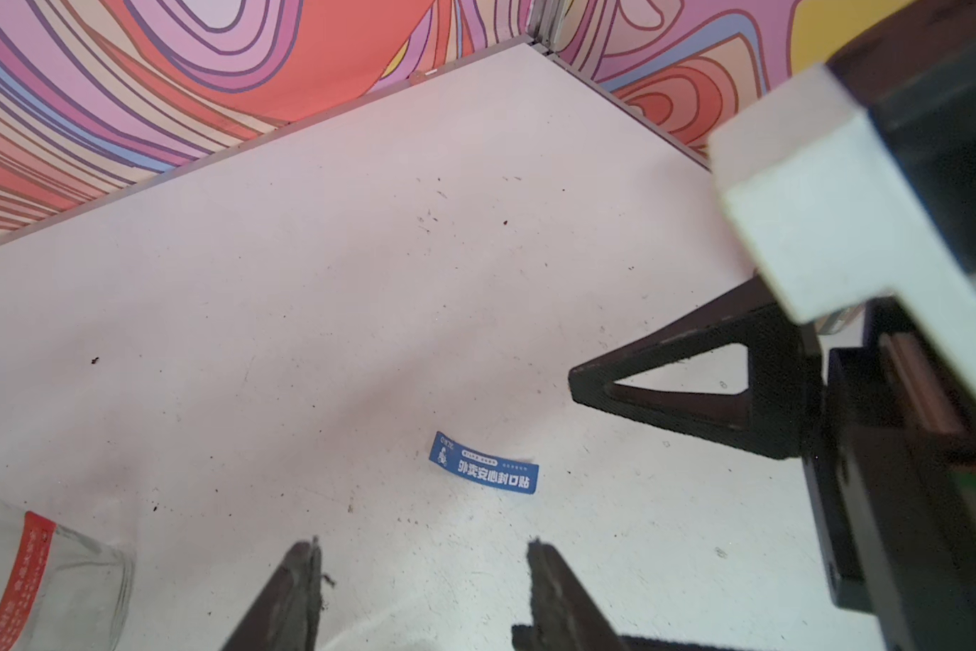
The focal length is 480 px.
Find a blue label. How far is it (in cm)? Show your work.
Pixel: (493, 471)
Edge pixels: (431, 447), (536, 483)
Size in the image = √((536 − 431)² + (483 − 447)²) = 111 px
Actual size ≈ 7.5 cm
Depth = focal length × actual size / size in the image = 480 × 7.5 / 111 = 32.4 cm
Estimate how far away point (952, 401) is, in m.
0.107
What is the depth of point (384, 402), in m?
0.362
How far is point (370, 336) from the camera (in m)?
0.393
